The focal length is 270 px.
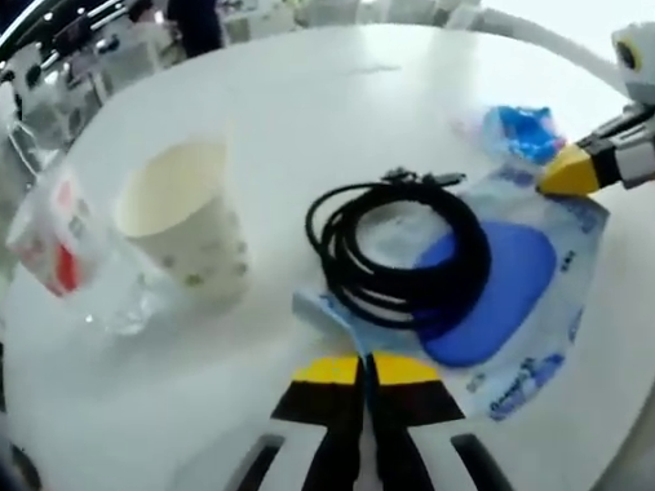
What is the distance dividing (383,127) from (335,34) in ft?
2.199

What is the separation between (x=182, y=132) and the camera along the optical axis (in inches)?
12.62

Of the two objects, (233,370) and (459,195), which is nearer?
(233,370)

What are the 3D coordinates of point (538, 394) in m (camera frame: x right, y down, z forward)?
(0.118, 0.090, 0.107)

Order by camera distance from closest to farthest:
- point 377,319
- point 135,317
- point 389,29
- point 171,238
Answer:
point 171,238 → point 377,319 → point 135,317 → point 389,29

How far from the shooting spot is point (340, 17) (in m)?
1.717

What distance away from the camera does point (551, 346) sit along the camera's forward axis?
11.0cm

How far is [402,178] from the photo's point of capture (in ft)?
0.658

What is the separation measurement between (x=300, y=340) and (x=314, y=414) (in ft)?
0.253

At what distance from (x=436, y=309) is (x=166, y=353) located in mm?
166

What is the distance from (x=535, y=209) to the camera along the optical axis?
154 mm

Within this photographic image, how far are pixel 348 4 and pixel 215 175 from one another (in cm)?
248.2

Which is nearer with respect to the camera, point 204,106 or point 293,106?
point 293,106

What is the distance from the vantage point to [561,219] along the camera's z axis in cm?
14.1

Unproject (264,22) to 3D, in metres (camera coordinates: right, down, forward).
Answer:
(-0.755, -2.276, 2.099)

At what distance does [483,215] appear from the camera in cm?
17.0

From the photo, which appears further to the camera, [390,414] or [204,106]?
[204,106]

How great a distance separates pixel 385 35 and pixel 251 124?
0.670 m

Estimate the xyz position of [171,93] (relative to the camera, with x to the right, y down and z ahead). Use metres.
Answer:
(-0.357, -0.323, 0.464)

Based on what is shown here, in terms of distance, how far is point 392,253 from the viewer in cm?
16.6

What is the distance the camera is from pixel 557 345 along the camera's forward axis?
109 millimetres

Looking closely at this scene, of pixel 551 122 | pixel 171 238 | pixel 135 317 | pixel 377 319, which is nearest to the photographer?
pixel 171 238

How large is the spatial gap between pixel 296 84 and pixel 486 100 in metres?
0.303
